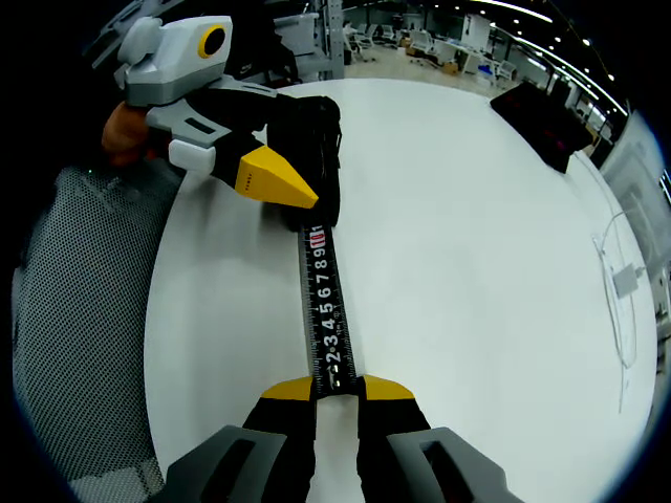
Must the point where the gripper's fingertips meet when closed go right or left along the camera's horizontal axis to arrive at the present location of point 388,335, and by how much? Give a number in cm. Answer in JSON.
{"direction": "right", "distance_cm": 2.8}

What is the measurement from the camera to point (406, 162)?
0.632 ft

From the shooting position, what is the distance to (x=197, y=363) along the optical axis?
0.413 feet

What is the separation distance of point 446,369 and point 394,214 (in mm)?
121

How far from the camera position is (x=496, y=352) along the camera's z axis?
0.119 m

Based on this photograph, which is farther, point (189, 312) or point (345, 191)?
point (345, 191)

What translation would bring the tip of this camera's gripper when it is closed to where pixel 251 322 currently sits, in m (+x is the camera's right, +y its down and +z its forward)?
(-0.062, -0.024, 0.013)

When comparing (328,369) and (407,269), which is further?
(407,269)

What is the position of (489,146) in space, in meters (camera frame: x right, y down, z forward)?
(0.201, -0.159, 0.212)

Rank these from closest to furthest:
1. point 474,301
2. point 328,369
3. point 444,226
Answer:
point 328,369
point 474,301
point 444,226

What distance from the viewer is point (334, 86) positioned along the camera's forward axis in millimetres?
334

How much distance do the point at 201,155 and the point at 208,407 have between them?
0.164 metres

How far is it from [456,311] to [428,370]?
0.145ft

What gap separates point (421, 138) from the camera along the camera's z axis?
21.1 cm

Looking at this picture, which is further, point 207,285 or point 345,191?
point 345,191

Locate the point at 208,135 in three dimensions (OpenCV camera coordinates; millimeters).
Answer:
(-78, -78, 100)

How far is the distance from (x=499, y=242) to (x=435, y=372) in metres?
0.122

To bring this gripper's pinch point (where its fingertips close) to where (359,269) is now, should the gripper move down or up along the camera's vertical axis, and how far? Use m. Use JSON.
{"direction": "up", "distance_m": 0.059}

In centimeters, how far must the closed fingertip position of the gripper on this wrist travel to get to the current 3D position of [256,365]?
5.6

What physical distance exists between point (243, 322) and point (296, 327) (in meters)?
0.038

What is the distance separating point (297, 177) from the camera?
0.121m

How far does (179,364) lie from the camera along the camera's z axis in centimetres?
12.5

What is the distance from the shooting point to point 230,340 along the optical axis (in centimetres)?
13.3

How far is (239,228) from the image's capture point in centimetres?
17.0

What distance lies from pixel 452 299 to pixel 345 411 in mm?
102

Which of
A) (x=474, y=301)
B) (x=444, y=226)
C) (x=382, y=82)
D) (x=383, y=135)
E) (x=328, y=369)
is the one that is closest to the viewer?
(x=328, y=369)

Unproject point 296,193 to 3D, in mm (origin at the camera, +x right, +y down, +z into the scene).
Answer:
(-24, -42, 121)
